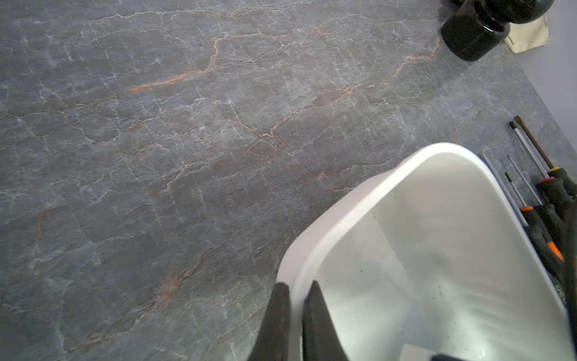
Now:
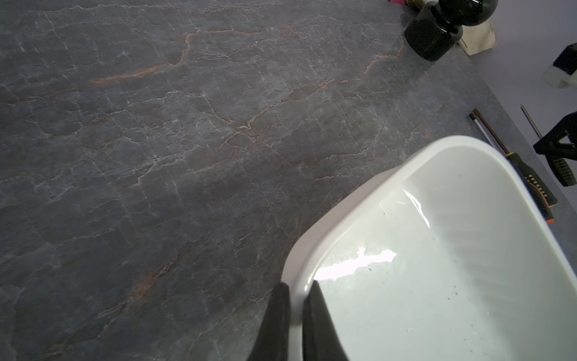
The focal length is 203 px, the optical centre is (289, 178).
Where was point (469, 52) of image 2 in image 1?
[515, 50]
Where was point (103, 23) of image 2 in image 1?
[139, 30]
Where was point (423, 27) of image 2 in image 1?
[463, 24]
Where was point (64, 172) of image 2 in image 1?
[104, 176]
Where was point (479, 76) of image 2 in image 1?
[524, 78]
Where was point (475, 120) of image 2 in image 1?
[516, 129]
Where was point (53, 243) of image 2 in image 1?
[94, 241]
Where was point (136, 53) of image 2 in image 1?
[168, 60]
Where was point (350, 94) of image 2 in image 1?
[377, 100]
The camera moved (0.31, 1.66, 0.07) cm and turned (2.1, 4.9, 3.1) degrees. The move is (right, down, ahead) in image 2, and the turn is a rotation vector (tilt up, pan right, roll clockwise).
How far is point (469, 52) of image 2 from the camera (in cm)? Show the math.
In image 1: (515, 50)
Lens distortion: small, but non-square pixels can throw off triangulation
Depth: about 52.2 cm
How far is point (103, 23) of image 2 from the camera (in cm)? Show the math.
In image 1: (139, 30)
Lens distortion: small, but non-square pixels can throw off triangulation
Depth: about 19.5 cm
